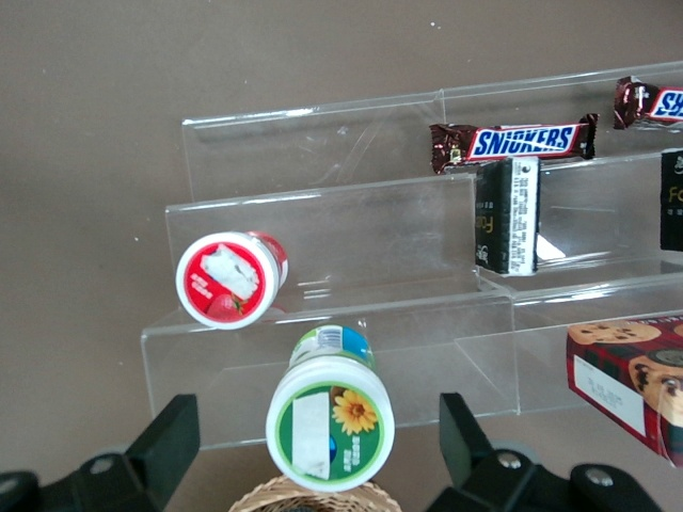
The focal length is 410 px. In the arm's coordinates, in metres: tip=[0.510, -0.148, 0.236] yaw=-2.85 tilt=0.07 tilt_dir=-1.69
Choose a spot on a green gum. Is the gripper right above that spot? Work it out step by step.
Green gum: at (330, 425)
Going straight down, the gripper lands at: (322, 384)
Error right in the picture ≈ 0.003 m
Error up in the picture ≈ -0.017 m
Picture right, in the arm's axes = (cos(yaw), sin(yaw)) = (cos(-2.85), sin(-2.85)) = (-0.958, -0.287)
Picture up, in the arm's axes = (-sin(yaw), cos(yaw)) = (0.287, -0.958)
Move = error right * picture right + error up * picture up = 0.003 * (-0.958, -0.287) + (-0.017) * (0.287, -0.958) = (-0.008, 0.015) m
Goal = tip + move = (0.510, -0.148) + (-0.008, 0.015) = (0.502, -0.133) m
Length of the move = sqrt((-0.008)^2 + 0.015^2) = 0.017 m
Lined up (within 0.02 m)? 0.017 < 0.02, so yes
